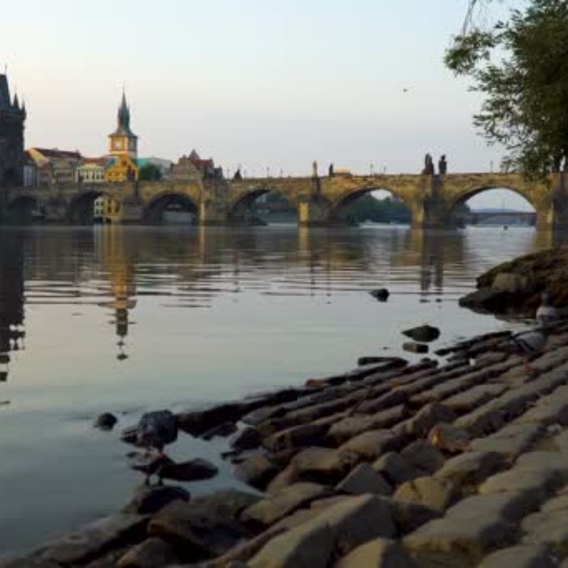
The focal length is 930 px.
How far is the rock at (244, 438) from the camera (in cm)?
657.4
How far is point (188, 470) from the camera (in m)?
5.828
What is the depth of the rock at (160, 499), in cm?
514.8
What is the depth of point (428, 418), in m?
6.215
